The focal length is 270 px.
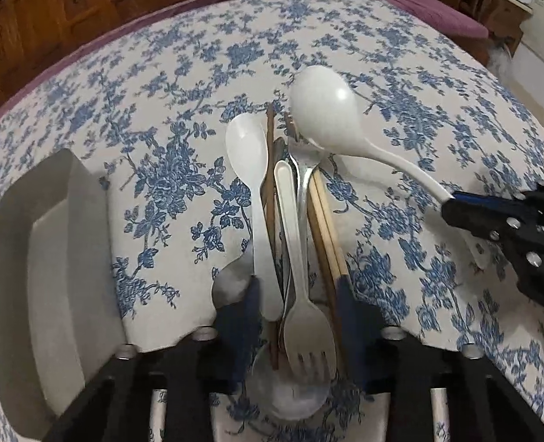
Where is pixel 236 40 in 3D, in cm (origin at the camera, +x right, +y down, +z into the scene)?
(-5.6, -24.9, 30.9)

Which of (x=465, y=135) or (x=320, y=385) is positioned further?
(x=465, y=135)

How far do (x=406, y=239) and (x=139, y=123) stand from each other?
0.268 metres

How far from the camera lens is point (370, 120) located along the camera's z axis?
21.9cm

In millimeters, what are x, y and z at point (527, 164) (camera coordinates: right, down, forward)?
(277, -62, 187)

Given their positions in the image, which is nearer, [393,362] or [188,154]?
[393,362]

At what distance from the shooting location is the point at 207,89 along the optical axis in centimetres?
25.5

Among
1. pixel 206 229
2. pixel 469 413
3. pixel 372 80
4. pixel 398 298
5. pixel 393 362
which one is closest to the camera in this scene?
pixel 469 413

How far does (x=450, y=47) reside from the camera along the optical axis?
0.979 ft

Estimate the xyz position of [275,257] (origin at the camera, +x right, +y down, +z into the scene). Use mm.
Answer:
(2, 22, 157)

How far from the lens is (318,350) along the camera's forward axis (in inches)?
4.86

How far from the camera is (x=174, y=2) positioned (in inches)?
29.94

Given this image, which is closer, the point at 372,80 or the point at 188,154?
the point at 188,154

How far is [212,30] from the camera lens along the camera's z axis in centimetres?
33.6

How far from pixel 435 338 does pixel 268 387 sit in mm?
107

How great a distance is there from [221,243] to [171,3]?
3.713 ft

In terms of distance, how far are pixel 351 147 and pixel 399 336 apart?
0.362ft

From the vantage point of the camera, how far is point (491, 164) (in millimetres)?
189

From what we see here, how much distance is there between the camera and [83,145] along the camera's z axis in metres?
0.241

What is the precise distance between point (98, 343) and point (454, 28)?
1131 millimetres

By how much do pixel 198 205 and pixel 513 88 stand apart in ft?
6.066

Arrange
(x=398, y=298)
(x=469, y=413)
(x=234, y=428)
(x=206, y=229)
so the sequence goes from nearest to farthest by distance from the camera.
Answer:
1. (x=469, y=413)
2. (x=234, y=428)
3. (x=398, y=298)
4. (x=206, y=229)

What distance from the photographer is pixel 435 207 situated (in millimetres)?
175
